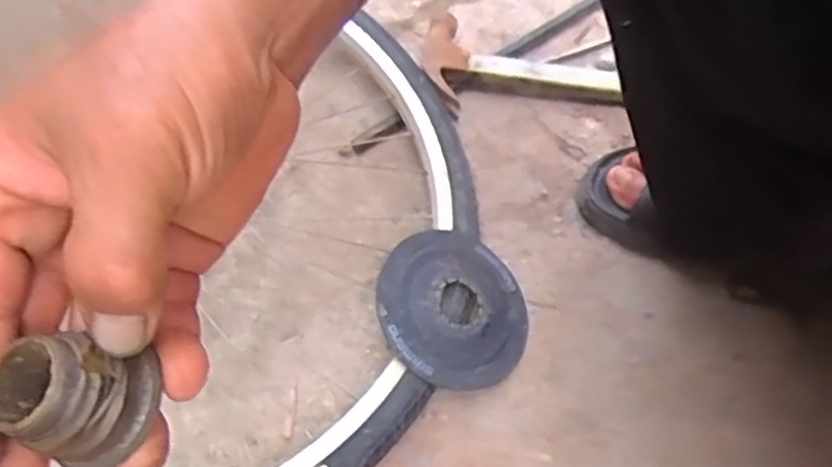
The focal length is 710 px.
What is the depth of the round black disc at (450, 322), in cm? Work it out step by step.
Endpoints: (451, 230), (451, 389)
True span ≈ 12.7 cm
Apparent span = 389 - 230 = 159 px
Depth = focal length × true span / apparent span = 710 × 12.7 / 159 = 56.7 cm
